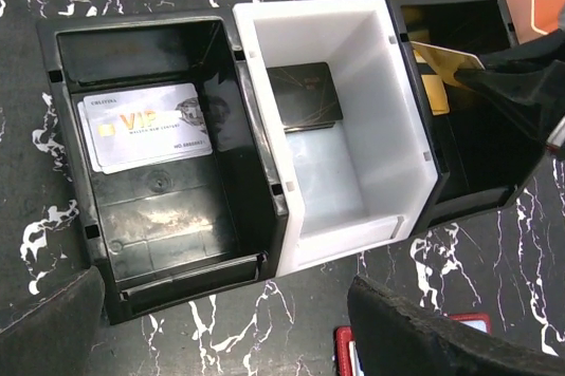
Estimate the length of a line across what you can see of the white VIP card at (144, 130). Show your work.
Real size ≈ 5.8 cm
Edge pixels: (137, 89), (151, 164)
Size in the image = √((151 − 137)² + (164 − 89)²) = 76 px
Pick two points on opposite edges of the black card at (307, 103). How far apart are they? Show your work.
Real size ≈ 5.7 cm
Edge pixels: (297, 65), (315, 129)
Size in the image = √((315 − 297)² + (129 − 65)²) = 66 px
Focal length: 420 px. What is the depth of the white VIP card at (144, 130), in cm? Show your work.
Depth = focal length × real size ÷ size in the image = 420 × 5.8 ÷ 76 = 32.1 cm
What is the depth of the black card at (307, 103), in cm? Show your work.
Depth = focal length × real size ÷ size in the image = 420 × 5.7 ÷ 66 = 36.3 cm
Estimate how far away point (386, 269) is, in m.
0.363
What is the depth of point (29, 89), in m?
0.298
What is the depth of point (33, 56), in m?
0.302
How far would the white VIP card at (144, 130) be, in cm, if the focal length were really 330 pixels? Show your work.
Depth = focal length × real size ÷ size in the image = 330 × 5.8 ÷ 76 = 25.2 cm
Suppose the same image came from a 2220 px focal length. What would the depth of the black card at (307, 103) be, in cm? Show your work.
Depth = focal length × real size ÷ size in the image = 2220 × 5.7 ÷ 66 = 191.7 cm
